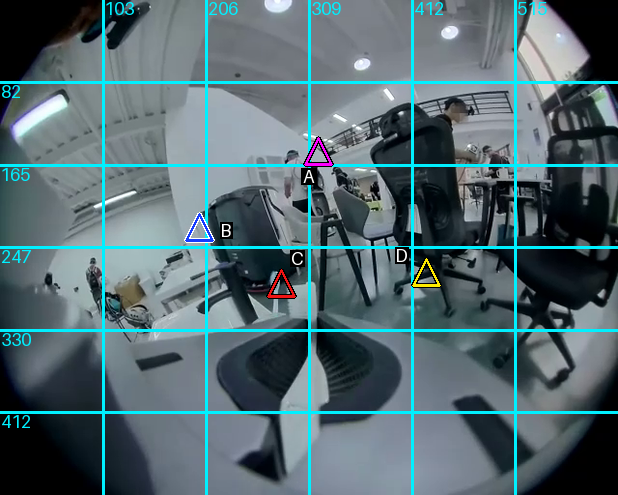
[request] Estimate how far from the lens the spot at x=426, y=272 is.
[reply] Roughly 0.86 meters
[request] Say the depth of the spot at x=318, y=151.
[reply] Roughly 3.73 meters
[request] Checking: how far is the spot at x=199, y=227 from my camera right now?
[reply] Roughly 1.34 meters
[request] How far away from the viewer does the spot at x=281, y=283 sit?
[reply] Roughly 1.50 meters
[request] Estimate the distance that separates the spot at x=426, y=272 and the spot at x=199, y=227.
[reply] Roughly 2.11 meters
